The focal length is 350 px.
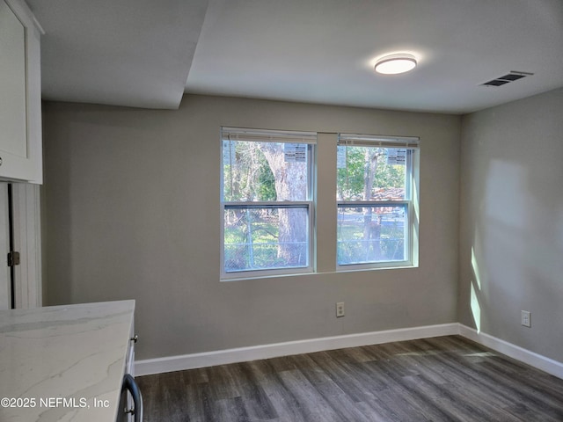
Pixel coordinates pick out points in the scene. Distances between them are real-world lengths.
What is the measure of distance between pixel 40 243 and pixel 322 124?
244cm

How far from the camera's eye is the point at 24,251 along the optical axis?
2.19 m

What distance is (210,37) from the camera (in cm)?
184

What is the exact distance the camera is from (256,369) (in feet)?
9.41

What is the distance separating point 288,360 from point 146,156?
2116 mm

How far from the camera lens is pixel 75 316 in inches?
61.9

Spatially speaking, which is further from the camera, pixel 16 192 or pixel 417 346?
pixel 417 346

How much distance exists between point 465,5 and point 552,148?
1.89 meters

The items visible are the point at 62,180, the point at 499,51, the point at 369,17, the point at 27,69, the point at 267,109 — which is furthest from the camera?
the point at 267,109

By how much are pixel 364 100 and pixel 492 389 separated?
2.52 m

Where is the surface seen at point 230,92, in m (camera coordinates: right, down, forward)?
(-0.42, -0.96, 2.81)

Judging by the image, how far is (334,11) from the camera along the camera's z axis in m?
1.58

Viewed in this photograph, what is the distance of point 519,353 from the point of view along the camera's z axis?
120 inches

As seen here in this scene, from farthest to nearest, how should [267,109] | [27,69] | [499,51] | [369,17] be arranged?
[267,109] → [499,51] → [369,17] → [27,69]

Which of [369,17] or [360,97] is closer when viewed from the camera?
[369,17]

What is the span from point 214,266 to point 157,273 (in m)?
0.45

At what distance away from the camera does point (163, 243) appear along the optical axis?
2.82 meters

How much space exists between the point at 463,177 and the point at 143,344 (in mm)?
3439

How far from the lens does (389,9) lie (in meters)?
1.56

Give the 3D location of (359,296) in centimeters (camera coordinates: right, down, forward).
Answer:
(76, 83, 336)

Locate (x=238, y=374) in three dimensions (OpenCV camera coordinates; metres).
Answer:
(-0.34, 1.32, 2.78)

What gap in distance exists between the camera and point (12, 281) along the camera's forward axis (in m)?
2.11

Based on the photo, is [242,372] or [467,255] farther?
[467,255]
